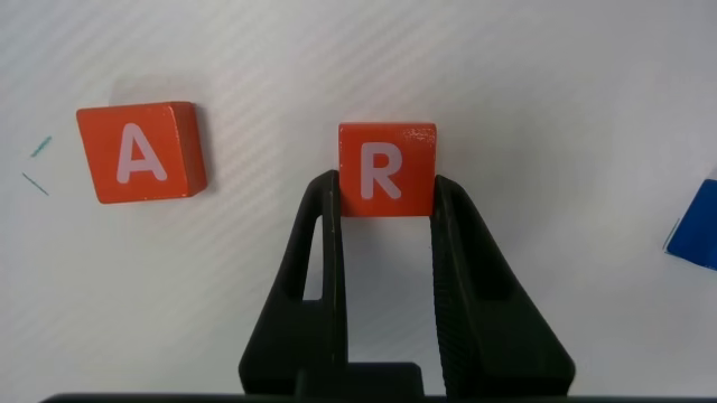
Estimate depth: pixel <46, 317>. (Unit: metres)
0.138 metres
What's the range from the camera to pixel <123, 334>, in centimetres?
14.0 centimetres
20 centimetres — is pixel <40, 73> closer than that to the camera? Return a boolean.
true
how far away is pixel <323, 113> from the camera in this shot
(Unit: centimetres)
12.2 centimetres
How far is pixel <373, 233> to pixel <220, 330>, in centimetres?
7.2 centimetres
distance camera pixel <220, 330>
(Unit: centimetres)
14.1 centimetres
